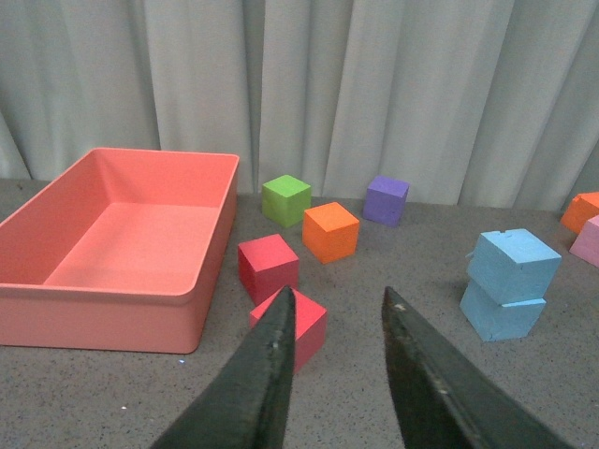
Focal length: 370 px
I'd like to know the distance between the surface at (512, 233) and the surface at (536, 413).
a) 1.6 inches
b) 7.5 inches
c) 3.5 inches
d) 16.1 inches
b
I'd like to know the distance between the surface at (60, 292) and the surface at (91, 114).
a) 16.5 inches
b) 8.5 inches
a
I'd like to know the distance between the surface at (535, 175) and the surface at (441, 398).
a) 30.8 inches
b) 16.3 inches
a
